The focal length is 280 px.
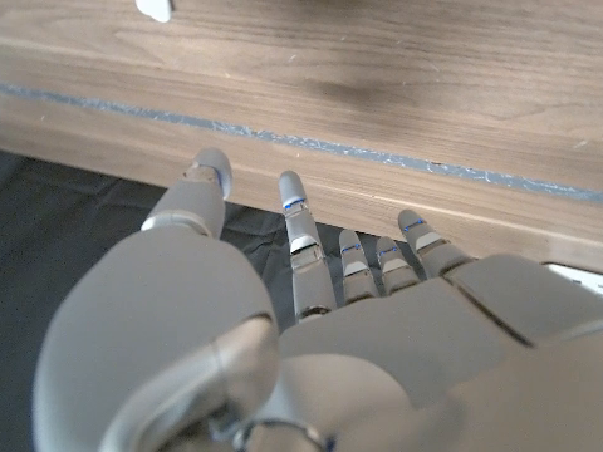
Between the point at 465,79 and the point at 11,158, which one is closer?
the point at 465,79

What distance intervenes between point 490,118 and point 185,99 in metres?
0.273

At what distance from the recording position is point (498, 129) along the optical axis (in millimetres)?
212

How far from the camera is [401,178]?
0.315 metres

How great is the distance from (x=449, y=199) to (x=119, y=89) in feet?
1.250

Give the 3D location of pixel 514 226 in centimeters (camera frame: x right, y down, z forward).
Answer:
(27.5, 0.1, 35.0)

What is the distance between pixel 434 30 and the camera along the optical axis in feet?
0.524

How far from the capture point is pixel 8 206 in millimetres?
628

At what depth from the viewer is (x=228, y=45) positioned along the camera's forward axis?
0.690 feet

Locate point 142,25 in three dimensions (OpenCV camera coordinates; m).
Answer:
(-0.118, -0.137, 0.217)

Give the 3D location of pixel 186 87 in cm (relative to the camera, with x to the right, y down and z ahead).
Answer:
(-10.7, -11.9, 26.9)

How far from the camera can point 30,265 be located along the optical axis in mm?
601

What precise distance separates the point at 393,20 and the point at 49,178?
2.522 feet

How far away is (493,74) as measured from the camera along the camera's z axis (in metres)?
0.173

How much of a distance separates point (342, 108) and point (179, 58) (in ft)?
0.458

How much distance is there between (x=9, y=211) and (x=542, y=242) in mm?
994

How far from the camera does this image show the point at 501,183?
274 mm

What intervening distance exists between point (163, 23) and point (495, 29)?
0.706 feet

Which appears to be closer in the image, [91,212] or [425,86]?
[425,86]

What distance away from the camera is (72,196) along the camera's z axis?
0.625m

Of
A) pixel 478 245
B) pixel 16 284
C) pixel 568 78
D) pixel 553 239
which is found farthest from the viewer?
pixel 16 284

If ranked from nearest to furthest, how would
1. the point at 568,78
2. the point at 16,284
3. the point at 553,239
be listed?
the point at 568,78, the point at 553,239, the point at 16,284

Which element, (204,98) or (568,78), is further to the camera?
(204,98)
